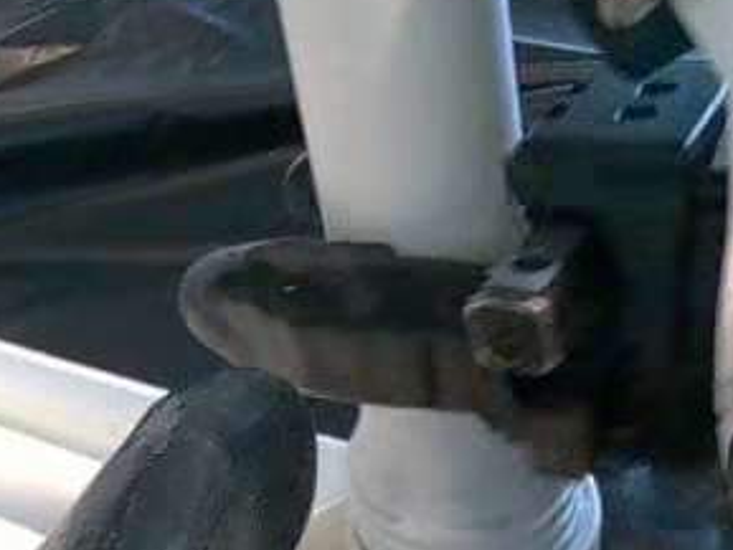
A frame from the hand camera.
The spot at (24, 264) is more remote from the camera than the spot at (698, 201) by 9.5 inches.
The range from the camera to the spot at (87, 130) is 15.9 inches.
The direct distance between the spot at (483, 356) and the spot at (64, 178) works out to 11.9 inches.
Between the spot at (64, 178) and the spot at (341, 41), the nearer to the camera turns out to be the spot at (341, 41).
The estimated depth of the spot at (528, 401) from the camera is 5.7 inches.
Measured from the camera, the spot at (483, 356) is 5.3 inches away.
